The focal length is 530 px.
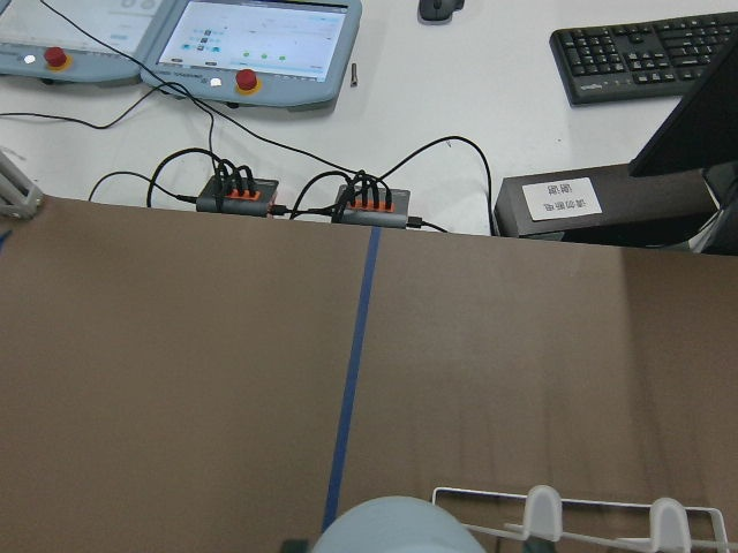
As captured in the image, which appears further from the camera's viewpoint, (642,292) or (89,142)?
(89,142)

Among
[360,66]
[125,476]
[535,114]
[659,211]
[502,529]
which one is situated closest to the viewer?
[502,529]

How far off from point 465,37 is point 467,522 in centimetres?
70.8

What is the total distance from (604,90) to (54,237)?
2.401 feet

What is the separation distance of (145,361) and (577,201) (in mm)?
493

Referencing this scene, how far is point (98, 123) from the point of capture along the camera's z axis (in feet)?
2.589

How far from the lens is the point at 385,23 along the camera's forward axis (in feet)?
2.823

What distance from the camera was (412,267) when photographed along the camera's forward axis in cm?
54.3

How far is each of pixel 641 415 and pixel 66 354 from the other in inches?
21.14

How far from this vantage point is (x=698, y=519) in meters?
0.431

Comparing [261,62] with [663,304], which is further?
[261,62]

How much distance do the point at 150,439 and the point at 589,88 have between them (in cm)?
71.4

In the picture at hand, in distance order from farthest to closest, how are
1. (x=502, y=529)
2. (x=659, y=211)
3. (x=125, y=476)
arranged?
(x=659, y=211), (x=125, y=476), (x=502, y=529)

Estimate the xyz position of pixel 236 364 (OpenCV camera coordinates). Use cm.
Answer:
(-12.6, 8.5, 50.4)

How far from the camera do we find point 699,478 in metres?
0.444

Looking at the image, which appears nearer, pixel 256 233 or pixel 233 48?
pixel 256 233

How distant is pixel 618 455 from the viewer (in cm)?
45.5

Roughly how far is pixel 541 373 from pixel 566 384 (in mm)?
24

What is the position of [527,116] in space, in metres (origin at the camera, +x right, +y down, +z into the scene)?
(0.224, -0.226, 0.761)

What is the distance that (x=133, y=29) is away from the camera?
83.6 cm

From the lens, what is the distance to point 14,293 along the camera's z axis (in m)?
0.547

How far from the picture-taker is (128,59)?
805 millimetres

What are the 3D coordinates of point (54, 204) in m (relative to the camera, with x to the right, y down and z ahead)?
(-0.351, -0.078, 0.593)
